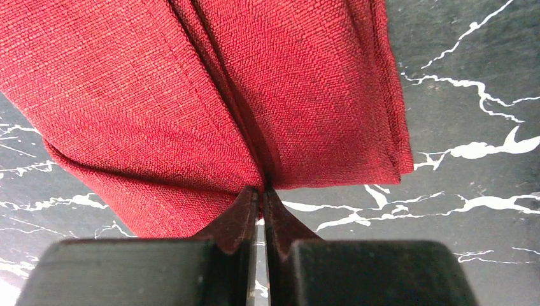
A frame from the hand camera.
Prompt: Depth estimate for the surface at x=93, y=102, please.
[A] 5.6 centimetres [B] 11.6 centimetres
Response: B

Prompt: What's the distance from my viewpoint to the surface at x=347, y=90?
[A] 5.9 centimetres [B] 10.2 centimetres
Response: B

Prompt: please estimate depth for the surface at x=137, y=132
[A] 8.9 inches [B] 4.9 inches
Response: B

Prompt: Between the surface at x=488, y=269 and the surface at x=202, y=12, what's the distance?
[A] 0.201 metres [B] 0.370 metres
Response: A

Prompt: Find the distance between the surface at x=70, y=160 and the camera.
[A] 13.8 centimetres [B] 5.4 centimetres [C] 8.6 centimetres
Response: A

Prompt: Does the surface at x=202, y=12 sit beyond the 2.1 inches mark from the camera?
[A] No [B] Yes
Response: B

